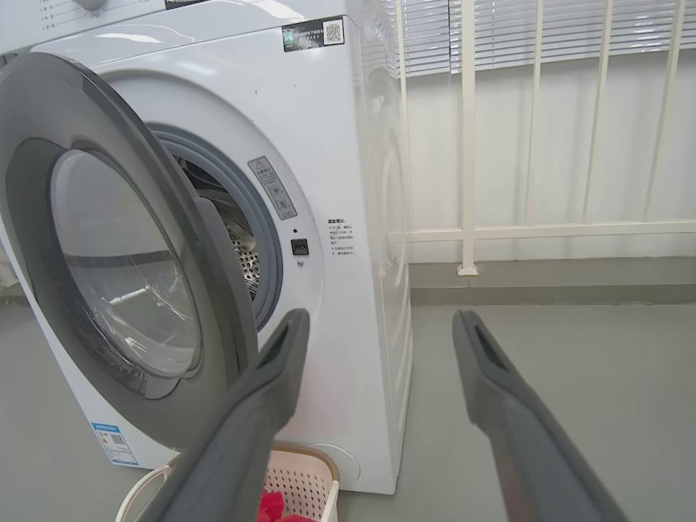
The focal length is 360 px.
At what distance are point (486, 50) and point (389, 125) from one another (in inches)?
27.82

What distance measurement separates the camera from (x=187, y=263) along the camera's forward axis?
31.2cm

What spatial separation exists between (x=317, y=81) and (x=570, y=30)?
1028 millimetres

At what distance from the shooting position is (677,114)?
1.04 m

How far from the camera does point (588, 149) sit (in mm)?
1111

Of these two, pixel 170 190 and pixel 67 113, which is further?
pixel 67 113

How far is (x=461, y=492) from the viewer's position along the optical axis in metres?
0.60

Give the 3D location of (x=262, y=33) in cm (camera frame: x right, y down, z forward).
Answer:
(-9.3, -24.4, 38.7)

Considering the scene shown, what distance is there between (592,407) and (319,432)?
1.922 ft

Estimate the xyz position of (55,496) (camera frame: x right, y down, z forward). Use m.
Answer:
(-0.571, 0.459, 0.701)

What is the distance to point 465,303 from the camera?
117.2cm

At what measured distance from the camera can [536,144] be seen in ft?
3.65

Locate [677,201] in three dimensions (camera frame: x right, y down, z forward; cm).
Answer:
(109.9, -19.8, 112.4)

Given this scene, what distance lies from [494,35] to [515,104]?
0.701ft

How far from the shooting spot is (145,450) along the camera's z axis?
68.3 centimetres

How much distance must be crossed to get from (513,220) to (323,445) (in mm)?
1005

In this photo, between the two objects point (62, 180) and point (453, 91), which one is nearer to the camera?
point (62, 180)

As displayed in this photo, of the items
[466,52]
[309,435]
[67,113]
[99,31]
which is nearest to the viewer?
[67,113]

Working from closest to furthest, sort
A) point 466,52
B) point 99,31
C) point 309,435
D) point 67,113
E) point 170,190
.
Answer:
point 170,190, point 67,113, point 99,31, point 309,435, point 466,52

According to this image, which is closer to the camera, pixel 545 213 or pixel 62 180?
pixel 62 180

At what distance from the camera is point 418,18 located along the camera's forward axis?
1063 millimetres

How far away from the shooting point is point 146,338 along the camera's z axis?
57.4cm

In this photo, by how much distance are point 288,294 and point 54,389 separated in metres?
0.99
